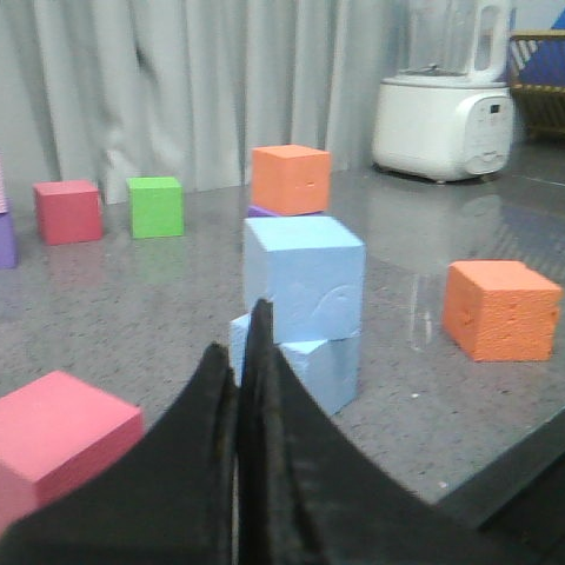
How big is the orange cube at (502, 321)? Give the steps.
Real size: about 8.2 cm
Endpoints: (502, 260), (502, 360)
Apparent size = 360 - 260 = 100 px
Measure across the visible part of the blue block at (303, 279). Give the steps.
Real size: about 7.9 cm
Endpoints: (303, 217), (303, 340)
Apparent size = 340 - 217 = 123 px
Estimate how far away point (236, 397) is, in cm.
11.8
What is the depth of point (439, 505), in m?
0.31
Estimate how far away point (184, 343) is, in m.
0.45
